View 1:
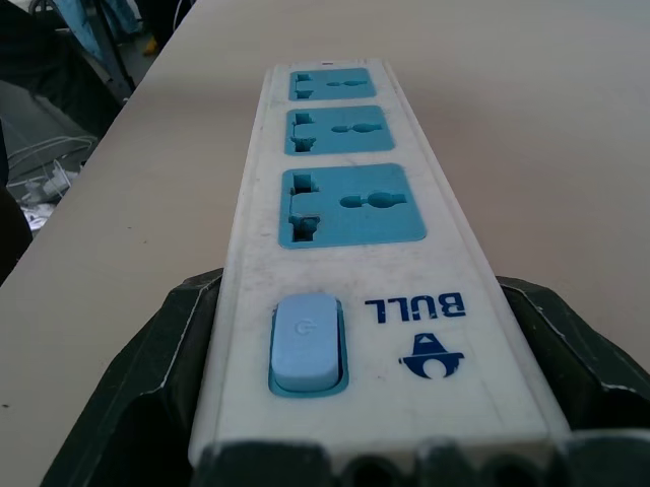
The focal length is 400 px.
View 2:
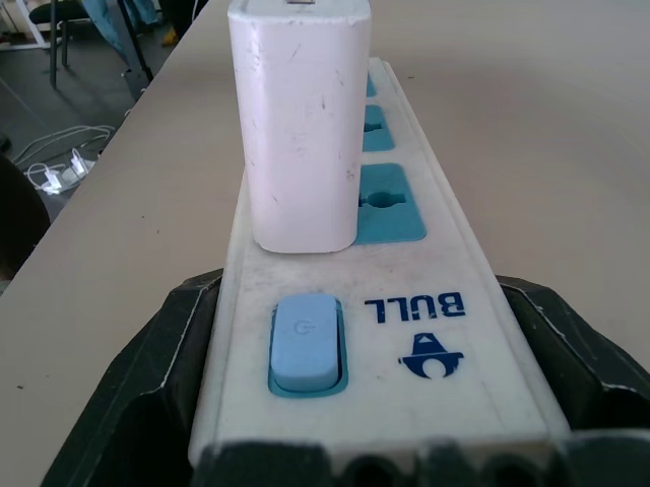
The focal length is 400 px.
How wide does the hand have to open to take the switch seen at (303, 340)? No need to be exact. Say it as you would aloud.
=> eleven millimetres
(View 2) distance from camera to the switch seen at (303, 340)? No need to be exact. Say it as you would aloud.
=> sixty-seven millimetres
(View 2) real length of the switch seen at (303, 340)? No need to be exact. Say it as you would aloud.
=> seventeen millimetres
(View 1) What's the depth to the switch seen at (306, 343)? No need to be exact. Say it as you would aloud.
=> sixty-five millimetres
